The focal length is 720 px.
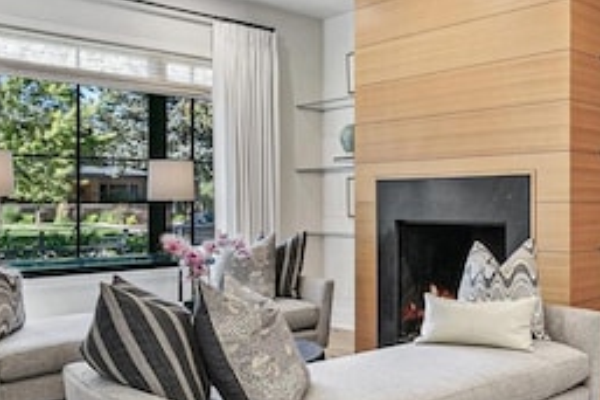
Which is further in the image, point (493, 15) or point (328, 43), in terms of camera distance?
point (328, 43)

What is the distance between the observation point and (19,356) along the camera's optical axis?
378cm

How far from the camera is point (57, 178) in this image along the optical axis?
5.50 meters

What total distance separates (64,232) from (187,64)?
5.11ft

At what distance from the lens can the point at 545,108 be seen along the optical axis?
12.8ft

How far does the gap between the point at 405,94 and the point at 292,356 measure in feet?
9.22

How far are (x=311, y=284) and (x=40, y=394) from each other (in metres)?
1.78

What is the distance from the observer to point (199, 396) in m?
2.24

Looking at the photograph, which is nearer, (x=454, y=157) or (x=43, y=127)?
(x=454, y=157)

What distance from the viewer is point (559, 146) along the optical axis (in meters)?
3.81

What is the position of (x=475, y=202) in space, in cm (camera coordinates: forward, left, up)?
(434, -109, -1)

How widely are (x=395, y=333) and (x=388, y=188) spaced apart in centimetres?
99

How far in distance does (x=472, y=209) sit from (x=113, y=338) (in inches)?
105

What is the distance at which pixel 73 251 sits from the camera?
5.57 metres

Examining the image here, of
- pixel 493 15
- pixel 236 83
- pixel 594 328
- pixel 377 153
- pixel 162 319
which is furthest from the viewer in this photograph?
pixel 236 83

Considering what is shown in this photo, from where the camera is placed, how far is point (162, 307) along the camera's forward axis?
7.58ft

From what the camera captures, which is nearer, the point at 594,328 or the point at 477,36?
the point at 594,328

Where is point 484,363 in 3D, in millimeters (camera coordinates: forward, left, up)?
(2860, -753, -666)

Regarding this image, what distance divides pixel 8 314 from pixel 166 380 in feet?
6.82

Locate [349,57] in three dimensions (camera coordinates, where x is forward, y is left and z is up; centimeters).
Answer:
(640, -46, 125)

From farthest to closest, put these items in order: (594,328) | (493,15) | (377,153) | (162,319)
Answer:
(377,153)
(493,15)
(594,328)
(162,319)

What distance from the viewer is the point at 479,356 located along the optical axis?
297cm

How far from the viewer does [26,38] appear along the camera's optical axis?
17.3ft
